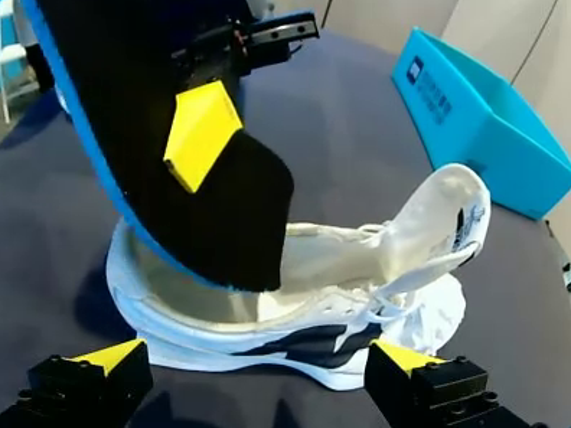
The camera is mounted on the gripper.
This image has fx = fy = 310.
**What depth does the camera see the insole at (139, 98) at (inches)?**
approx. 3.3 in

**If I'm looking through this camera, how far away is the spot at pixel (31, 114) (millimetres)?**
approx. 318 mm

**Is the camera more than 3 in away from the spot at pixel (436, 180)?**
yes

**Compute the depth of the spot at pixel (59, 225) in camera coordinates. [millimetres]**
approx. 237 mm

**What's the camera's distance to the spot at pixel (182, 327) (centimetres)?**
approx. 14.0 cm

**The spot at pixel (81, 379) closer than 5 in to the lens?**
yes

